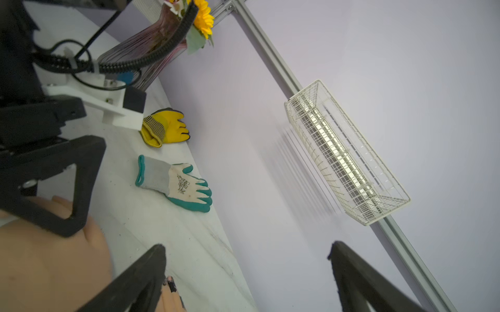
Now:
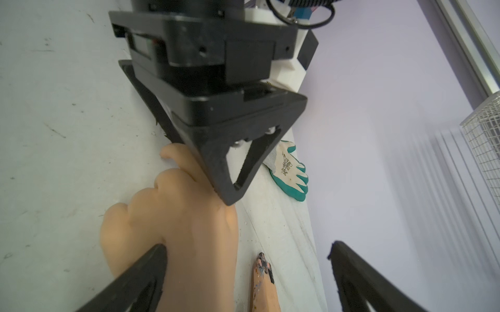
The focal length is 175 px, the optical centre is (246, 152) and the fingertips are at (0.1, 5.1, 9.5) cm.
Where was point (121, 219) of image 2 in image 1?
out of view
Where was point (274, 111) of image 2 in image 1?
[58, 155]
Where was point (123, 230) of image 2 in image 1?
out of view
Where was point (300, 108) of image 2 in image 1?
[98, 147]
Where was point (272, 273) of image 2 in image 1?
[175, 284]
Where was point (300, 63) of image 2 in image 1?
[129, 109]
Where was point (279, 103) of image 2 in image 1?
[62, 150]
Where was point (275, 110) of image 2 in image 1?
[58, 154]
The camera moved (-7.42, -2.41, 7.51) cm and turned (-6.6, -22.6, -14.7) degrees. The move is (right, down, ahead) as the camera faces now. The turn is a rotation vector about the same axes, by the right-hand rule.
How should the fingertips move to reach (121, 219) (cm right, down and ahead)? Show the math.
In image 1: out of view, so can't triangulate
Depth by eye ≈ 11.8 cm
Right of the camera ≈ -8.5 cm
Down from the camera ≈ 4.2 cm
Offset = (right, down, depth) − fingertips = (-8.5, 4.2, 11.8) − (0.1, 5.1, 9.5) = (-8.6, -0.9, 2.3) cm
If I closed now, would that point be between the fingertips? no
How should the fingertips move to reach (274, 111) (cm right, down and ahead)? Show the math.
In image 1: (58, 155)
Lens distortion: small
With the camera's turn undone = (58, 155) rotated by (6.6, 22.6, 14.7) degrees = (170, 108)
Parallax in x = 170 − 274 = -104 px
Pixels from centre = 170 − 246 = -76 px
Depth = (focal length × move right − pixels from centre × move ahead) / parallax = (175 × (-7.42) − (-76) × 7.51) / (-104) = (-1298.5 − (-570.76)) / (-104) = -727.74 / (-104) = 7.0 cm
Right of the camera = (x − centre x) × depth / focal length = (274 − 246) × 7.0 / 175 = 1.1 cm
Down from the camera = (y − centre y) × depth / focal length = (111 − 152) × 7.0 / 175 = -1.6 cm
Offset = (right, down, depth) − fingertips = (1.1, -1.6, 7.0) − (0.1, 5.1, 9.5) = (1.0, -6.7, -2.5) cm
If I closed now, would that point be between the fingertips? no
